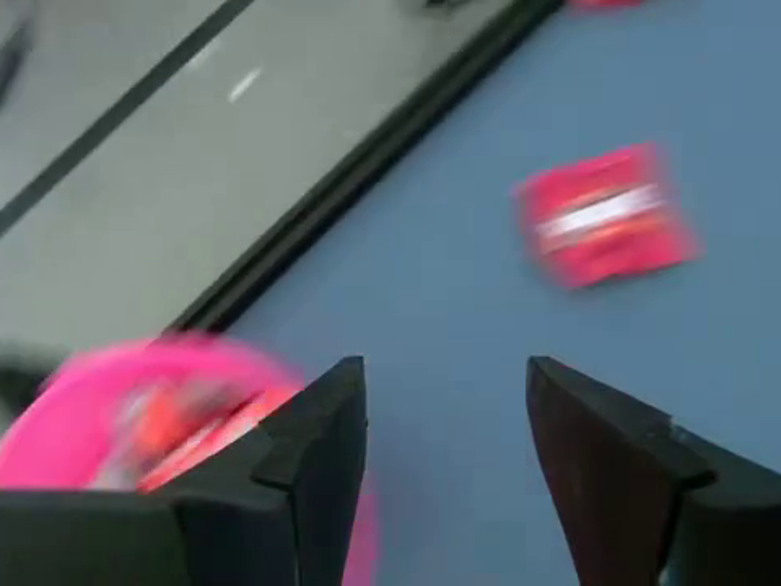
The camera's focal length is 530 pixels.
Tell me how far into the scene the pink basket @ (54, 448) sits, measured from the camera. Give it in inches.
Around 8.3 inches

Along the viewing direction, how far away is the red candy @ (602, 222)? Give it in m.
Around 0.293 metres

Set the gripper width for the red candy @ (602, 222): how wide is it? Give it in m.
Around 0.081 metres

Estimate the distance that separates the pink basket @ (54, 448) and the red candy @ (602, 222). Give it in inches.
Around 11.2 inches

